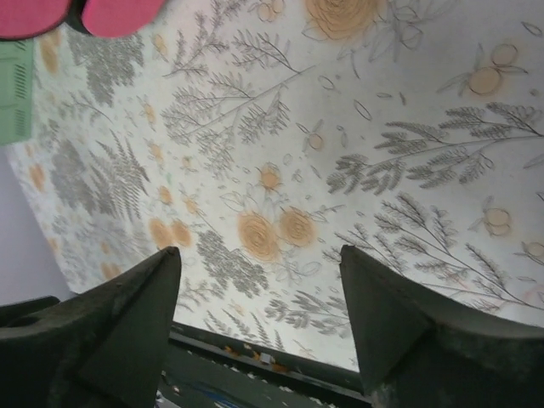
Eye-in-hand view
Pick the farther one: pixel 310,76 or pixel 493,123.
pixel 310,76

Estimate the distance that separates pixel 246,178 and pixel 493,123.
roughly 15.7 centimeters

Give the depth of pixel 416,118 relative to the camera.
roughly 17.3 centimeters

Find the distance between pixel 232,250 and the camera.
roughly 30.7 centimeters

